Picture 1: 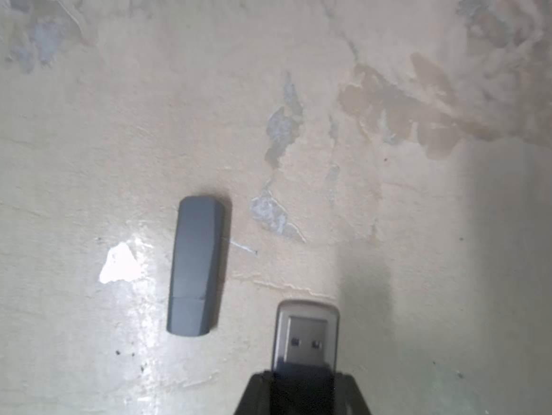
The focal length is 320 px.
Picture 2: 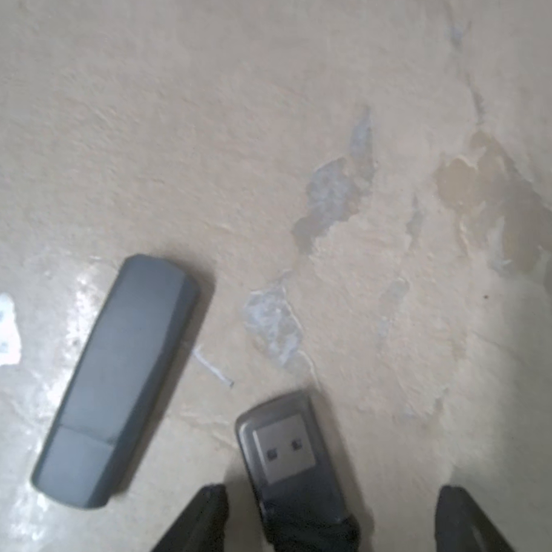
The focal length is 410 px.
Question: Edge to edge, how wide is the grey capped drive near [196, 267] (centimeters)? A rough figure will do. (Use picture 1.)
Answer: 2 centimetres

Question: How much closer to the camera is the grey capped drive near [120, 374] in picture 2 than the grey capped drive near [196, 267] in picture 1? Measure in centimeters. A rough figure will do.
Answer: 4 centimetres

